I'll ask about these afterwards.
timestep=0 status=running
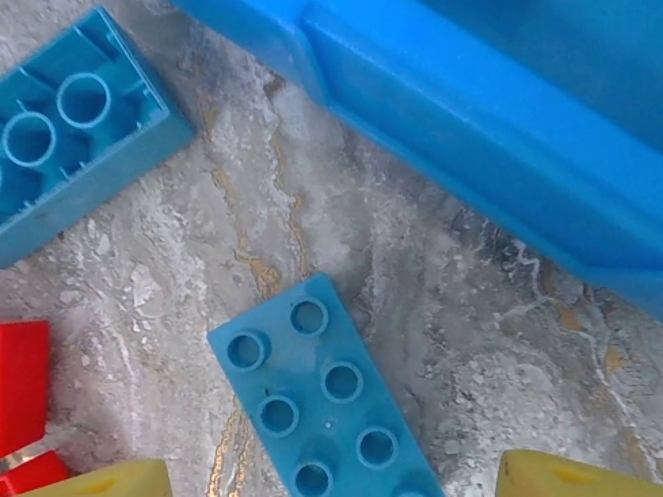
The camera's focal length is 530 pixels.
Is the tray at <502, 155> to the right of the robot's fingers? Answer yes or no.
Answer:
yes
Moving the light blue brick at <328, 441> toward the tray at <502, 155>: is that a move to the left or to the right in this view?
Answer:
right
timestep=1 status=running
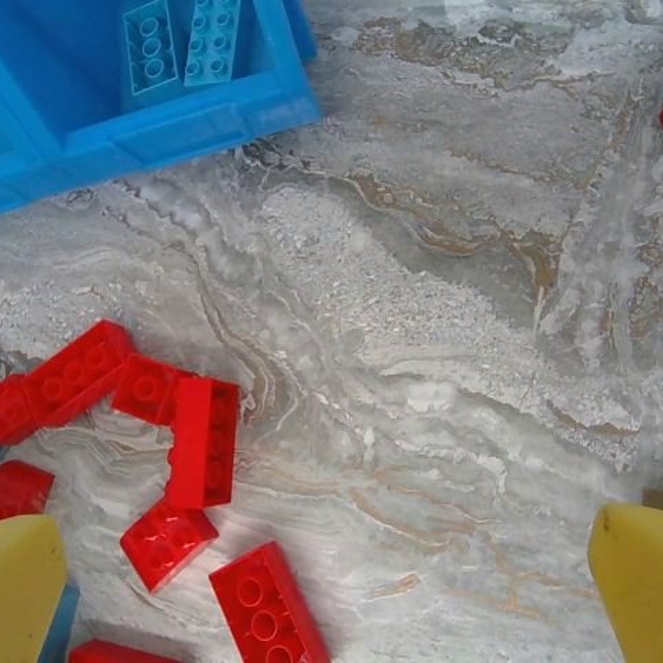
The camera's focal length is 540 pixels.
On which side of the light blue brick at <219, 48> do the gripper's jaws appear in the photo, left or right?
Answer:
right
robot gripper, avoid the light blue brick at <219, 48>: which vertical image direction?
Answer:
down
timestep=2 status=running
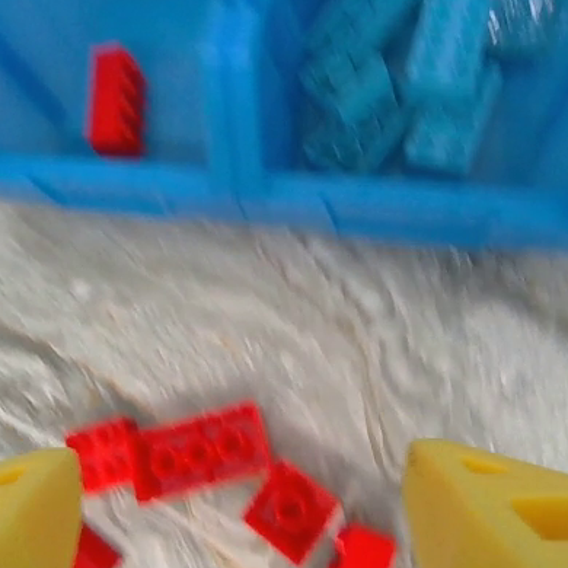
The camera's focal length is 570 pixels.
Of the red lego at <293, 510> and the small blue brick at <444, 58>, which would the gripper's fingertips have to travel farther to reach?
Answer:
small blue brick
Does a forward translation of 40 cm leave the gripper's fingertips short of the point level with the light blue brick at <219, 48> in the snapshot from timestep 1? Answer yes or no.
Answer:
no
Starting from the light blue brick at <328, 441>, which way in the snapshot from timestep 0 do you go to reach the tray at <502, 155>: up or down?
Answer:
up
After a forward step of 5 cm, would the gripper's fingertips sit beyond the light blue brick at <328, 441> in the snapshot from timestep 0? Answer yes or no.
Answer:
yes
